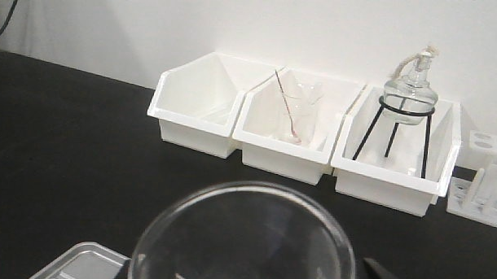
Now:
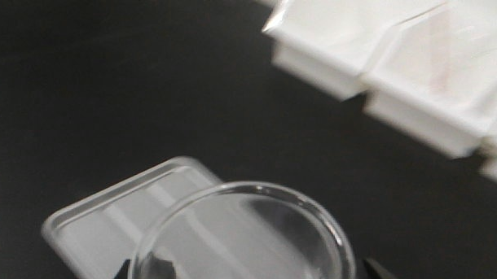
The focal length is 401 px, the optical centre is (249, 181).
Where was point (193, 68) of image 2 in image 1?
[84, 162]
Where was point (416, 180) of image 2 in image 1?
hidden
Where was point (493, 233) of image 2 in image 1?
[348, 232]
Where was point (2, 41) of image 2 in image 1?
out of view
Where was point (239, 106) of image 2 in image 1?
[131, 185]
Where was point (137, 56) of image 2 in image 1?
[29, 164]
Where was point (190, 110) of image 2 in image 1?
[87, 198]
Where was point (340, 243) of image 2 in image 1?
on the gripper
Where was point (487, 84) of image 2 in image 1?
[327, 121]
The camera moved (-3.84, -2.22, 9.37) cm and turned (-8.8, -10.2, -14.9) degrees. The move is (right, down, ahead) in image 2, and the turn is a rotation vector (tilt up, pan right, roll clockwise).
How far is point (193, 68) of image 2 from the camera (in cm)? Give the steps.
Match in image 1: (84, 162)
Lens distortion: small
Without the rotation = (84, 162) rotated by (8.8, 10.2, 14.9) degrees = (177, 71)
Shift in x = 177 - 193 = -16 px
Pixels from centre = 177 - 249 = -72 px
Depth = (focal length · move right - pixels from centre · move ahead) / shift = (401 · (-3.84) - (-72) · 9.37) / (-16) = (-1539.84 - (-674.64)) / (-16) = -865.2 / (-16) = 54.1 cm
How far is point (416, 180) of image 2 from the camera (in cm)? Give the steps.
Match in image 1: hidden, so can't triangulate
Depth ≈ 45.6 cm
